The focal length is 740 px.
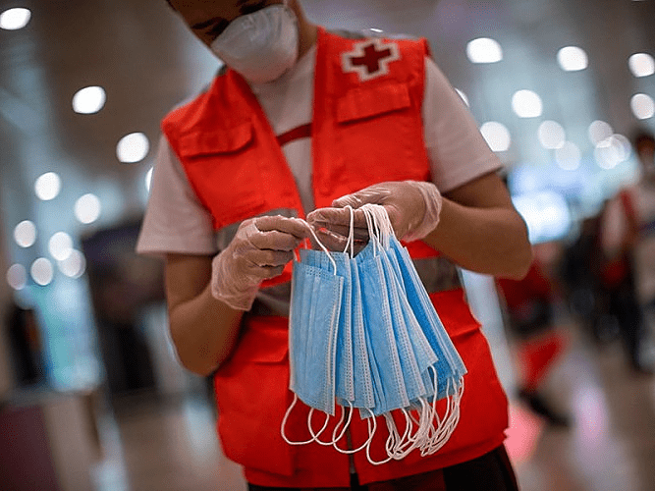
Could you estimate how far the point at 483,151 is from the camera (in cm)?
119

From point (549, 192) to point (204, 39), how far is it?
2143mm

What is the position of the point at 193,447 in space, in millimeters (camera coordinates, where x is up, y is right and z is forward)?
(-1485, -982, 5474)

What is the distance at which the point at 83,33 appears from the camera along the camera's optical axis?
219 cm

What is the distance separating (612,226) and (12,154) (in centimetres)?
250

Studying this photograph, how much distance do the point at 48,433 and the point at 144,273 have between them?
5277mm

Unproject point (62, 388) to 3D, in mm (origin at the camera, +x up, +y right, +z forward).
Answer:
(-714, -1325, 3730)

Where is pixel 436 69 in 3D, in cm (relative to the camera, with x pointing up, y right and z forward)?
(29, 18, 123)

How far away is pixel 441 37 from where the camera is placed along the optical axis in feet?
7.70

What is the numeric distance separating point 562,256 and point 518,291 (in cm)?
70

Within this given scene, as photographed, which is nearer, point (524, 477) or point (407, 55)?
point (407, 55)

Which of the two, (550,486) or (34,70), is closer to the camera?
(34,70)

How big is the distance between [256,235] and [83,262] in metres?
2.72

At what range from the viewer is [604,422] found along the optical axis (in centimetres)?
404

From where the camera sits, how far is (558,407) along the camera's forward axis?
179 inches

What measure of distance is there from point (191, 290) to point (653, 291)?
277 centimetres

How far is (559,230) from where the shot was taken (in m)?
3.61

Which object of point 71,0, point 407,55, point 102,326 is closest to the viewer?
point 407,55

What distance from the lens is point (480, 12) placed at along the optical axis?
243 centimetres

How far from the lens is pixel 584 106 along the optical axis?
2867mm

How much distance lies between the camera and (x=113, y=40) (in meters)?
2.21

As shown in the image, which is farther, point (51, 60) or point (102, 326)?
point (102, 326)

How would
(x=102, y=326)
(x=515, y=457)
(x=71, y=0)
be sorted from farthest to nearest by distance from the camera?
(x=102, y=326)
(x=515, y=457)
(x=71, y=0)
